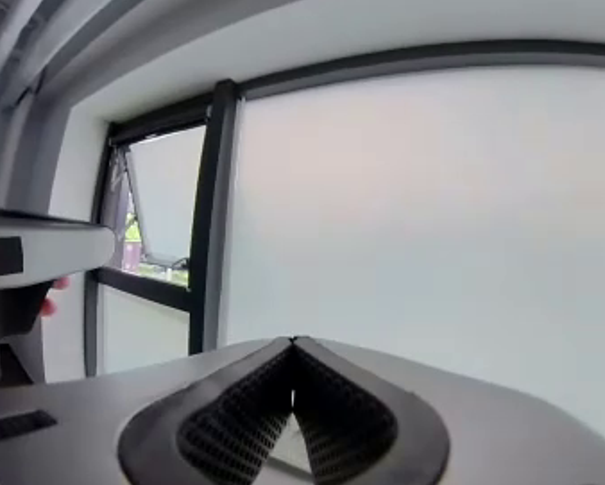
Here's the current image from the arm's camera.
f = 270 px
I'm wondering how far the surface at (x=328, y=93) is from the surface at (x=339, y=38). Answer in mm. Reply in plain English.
213mm
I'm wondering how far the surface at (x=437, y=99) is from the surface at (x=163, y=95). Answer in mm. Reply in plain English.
1166mm
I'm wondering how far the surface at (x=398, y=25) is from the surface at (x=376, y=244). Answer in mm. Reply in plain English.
670mm
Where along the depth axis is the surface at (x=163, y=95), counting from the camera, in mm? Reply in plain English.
Looks like 1065mm.
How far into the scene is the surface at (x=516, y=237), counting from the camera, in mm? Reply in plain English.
Around 656mm.
